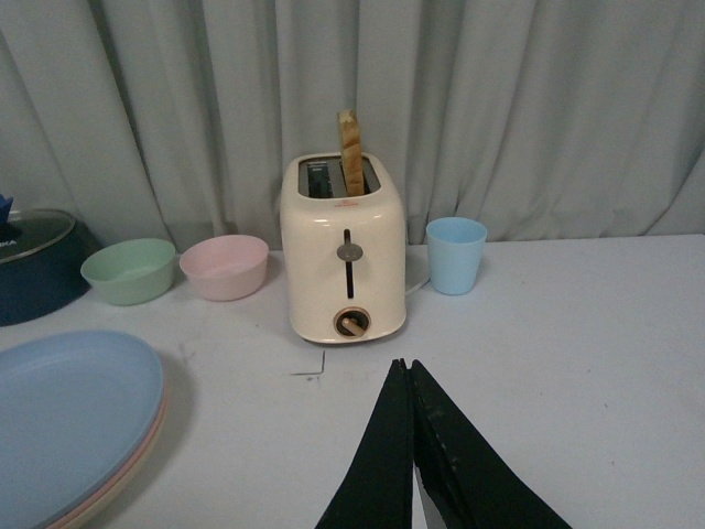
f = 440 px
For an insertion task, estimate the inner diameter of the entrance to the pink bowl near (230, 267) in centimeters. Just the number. 11
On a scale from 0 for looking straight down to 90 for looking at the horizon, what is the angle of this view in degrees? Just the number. 60
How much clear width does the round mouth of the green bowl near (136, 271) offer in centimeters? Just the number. 10
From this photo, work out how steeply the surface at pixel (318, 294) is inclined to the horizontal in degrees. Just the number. 90
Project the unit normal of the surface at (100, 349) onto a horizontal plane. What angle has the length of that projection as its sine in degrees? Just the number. 58
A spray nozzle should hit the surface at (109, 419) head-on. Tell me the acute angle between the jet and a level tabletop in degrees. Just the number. 86
